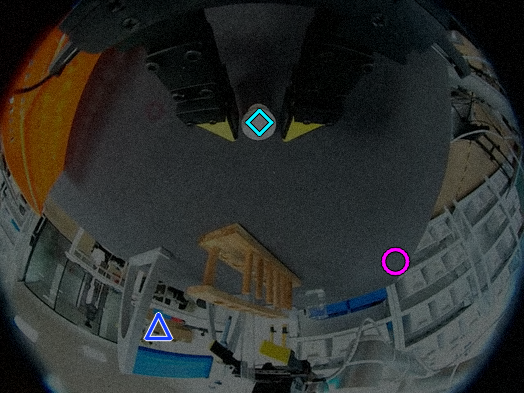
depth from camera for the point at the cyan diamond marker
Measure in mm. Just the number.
99
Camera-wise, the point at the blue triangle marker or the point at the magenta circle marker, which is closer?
point at the magenta circle marker
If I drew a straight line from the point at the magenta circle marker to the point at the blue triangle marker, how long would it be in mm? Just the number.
4308
